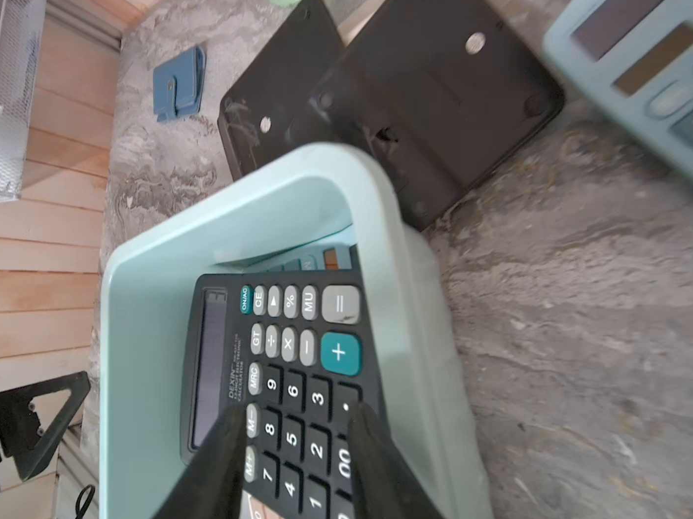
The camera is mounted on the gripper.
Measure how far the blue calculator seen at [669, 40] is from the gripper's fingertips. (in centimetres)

23.4 centimetres.

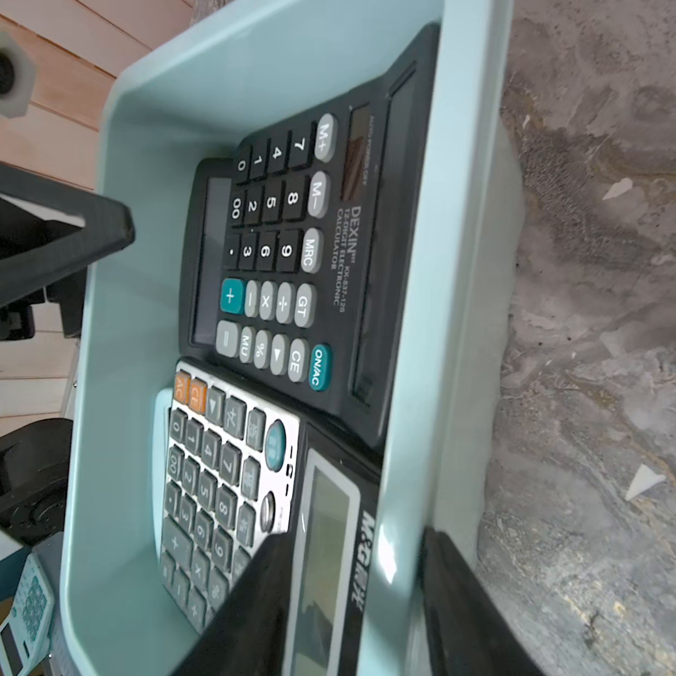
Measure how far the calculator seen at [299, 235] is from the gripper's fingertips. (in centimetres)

11.4 centimetres.

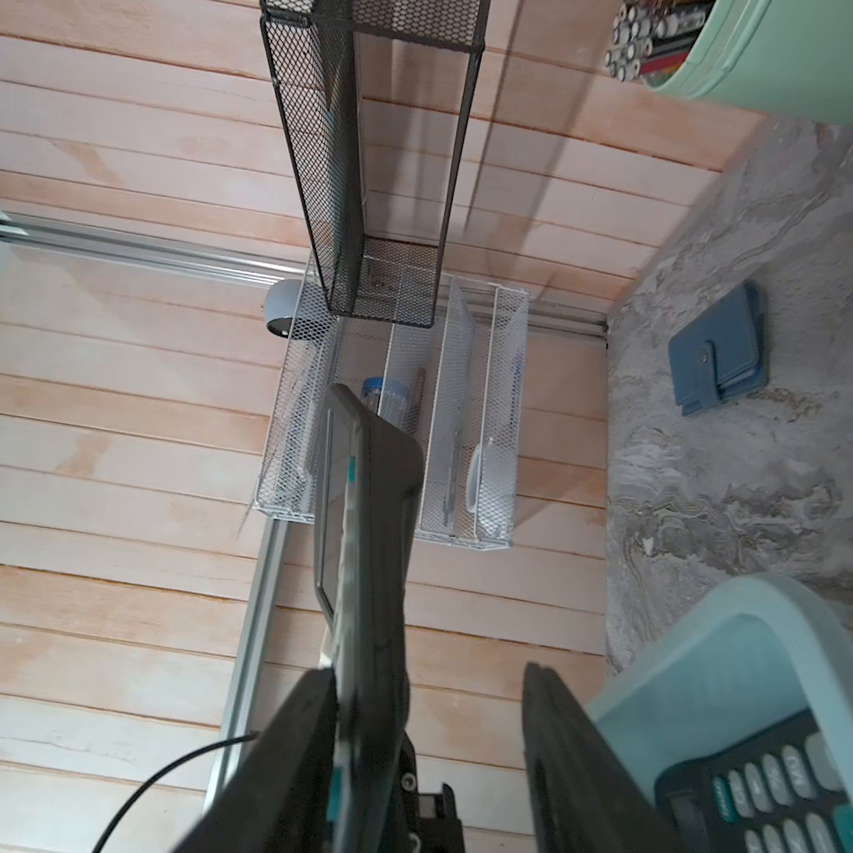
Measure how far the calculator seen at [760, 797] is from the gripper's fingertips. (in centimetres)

20.2 centimetres.

